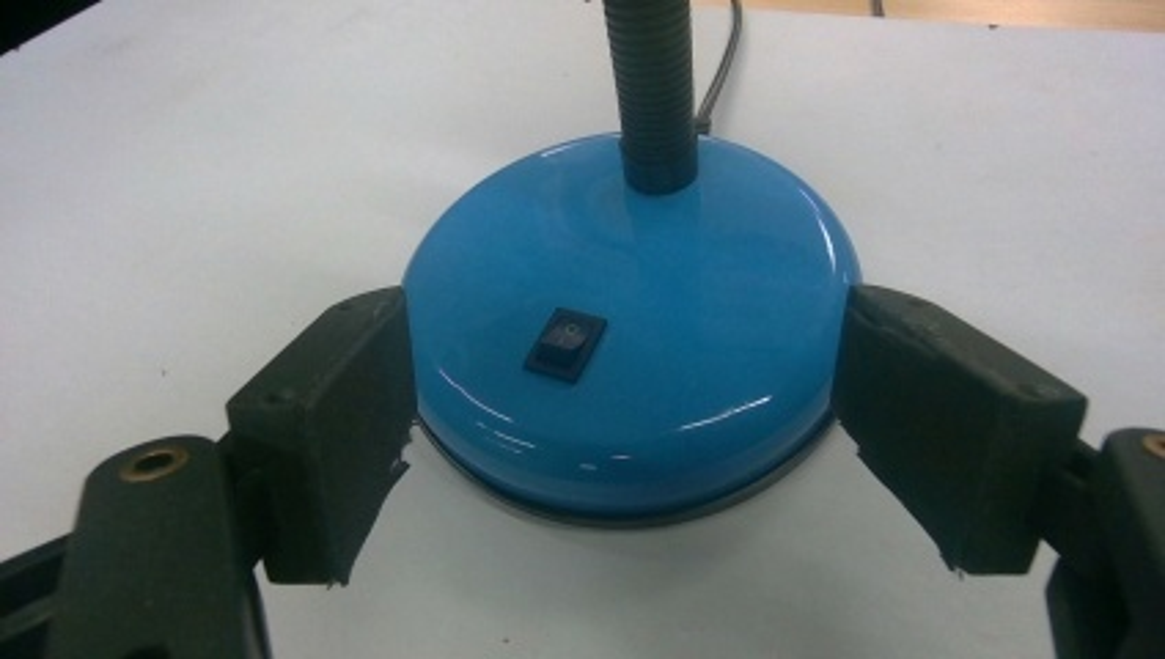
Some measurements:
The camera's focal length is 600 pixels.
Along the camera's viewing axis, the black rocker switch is 15.8 cm out.
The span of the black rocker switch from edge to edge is 1.4 cm.
